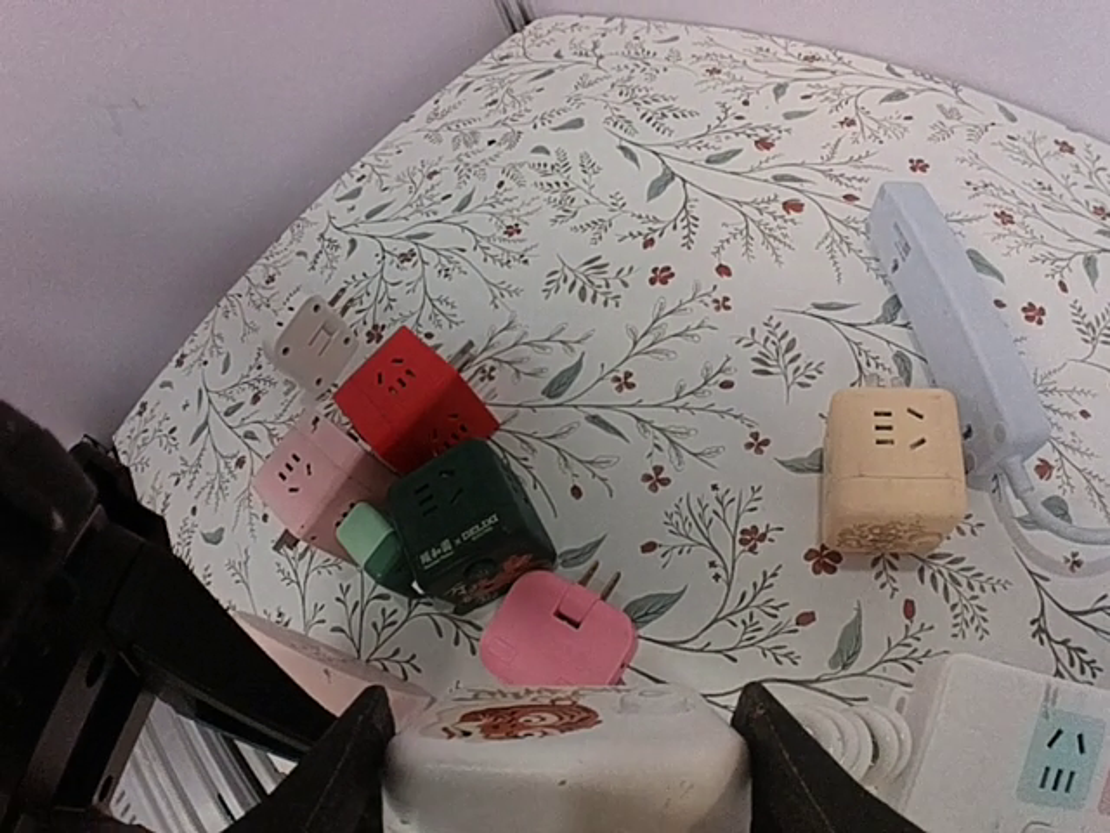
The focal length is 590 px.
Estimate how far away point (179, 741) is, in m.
0.30
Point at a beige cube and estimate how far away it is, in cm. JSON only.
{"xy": [892, 485], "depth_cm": 20.2}
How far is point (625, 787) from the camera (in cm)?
7.0
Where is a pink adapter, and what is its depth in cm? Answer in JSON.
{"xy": [557, 634], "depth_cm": 25.6}
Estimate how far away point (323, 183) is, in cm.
60.1
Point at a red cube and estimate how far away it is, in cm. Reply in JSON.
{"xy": [406, 400], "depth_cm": 29.5}
